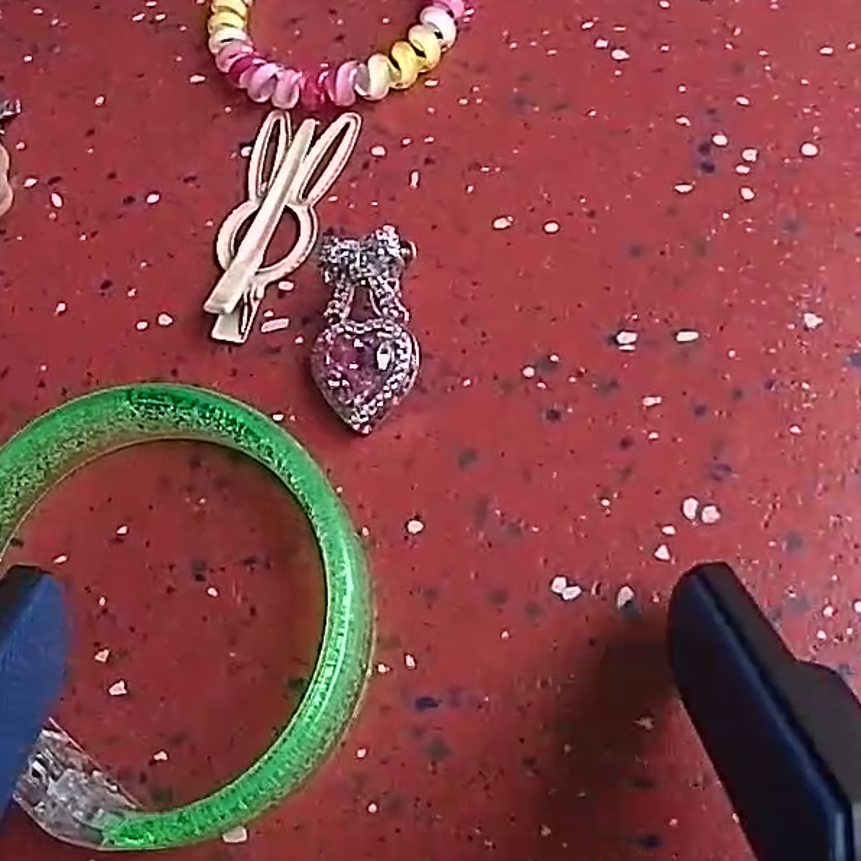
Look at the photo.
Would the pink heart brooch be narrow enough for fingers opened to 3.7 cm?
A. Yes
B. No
A. Yes
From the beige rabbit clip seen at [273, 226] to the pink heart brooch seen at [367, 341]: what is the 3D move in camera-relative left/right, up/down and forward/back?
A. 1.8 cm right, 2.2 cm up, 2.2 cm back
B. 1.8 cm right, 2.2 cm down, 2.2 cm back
B. 1.8 cm right, 2.2 cm down, 2.2 cm back
